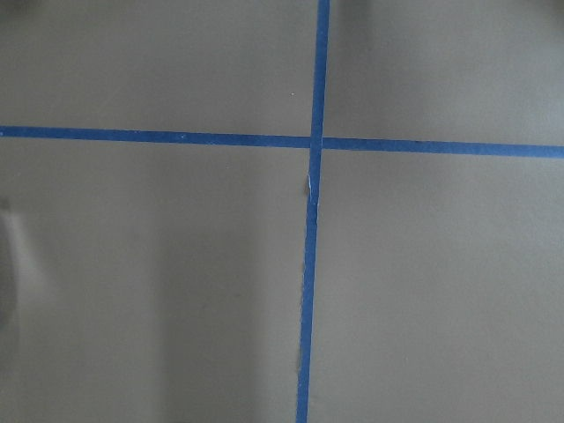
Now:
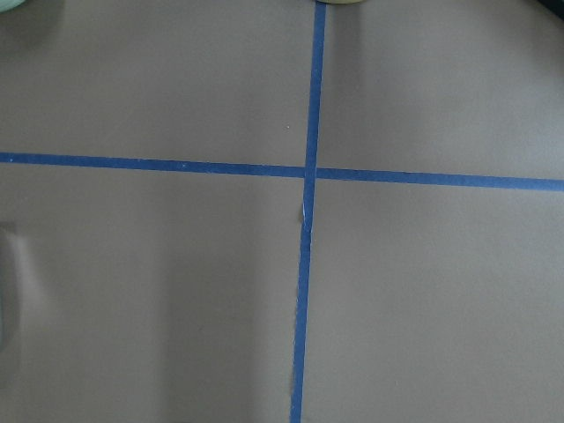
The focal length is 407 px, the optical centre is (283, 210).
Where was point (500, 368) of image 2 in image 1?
[515, 344]
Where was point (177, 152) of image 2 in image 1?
[175, 123]
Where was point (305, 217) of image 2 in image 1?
[311, 189]
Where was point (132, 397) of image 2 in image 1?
[135, 377]
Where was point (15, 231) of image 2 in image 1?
[9, 208]
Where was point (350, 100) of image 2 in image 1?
[358, 64]
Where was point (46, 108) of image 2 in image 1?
[36, 78]
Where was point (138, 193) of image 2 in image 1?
[136, 166]
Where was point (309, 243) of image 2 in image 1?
[316, 217]
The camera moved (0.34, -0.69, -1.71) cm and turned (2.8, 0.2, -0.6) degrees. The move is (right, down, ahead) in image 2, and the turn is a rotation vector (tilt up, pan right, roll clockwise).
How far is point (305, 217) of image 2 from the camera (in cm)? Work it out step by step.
Match in image 1: (311, 189)
Lens distortion: small
With the camera's turn undone = (311, 189) rotated by (-2.8, -0.2, 0.6) degrees = (310, 209)
Disparity in y = 209 - 217 = -8 px, too small to triangulate
Estimated depth: about 37.4 cm
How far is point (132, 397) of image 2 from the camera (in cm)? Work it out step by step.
Match in image 1: (135, 377)
Lens distortion: small
With the camera's turn undone = (135, 377) rotated by (-2.8, -0.2, 0.6) degrees = (128, 399)
Disparity in x = 128 - 132 = -4 px, too small to triangulate
Estimated depth: about 38.0 cm
